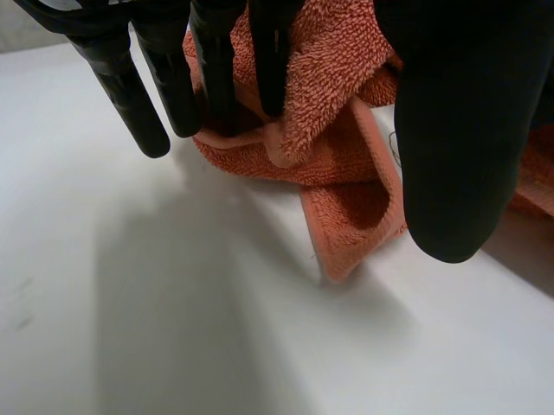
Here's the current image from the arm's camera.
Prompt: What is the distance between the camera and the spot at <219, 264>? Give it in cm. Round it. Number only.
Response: 24

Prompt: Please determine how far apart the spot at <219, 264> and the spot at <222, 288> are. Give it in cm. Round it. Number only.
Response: 2

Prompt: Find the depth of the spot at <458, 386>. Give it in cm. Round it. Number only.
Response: 19

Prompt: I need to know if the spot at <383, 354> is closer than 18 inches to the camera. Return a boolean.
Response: true

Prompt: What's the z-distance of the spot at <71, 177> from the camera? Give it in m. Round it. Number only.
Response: 0.31

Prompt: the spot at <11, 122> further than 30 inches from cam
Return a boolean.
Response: false

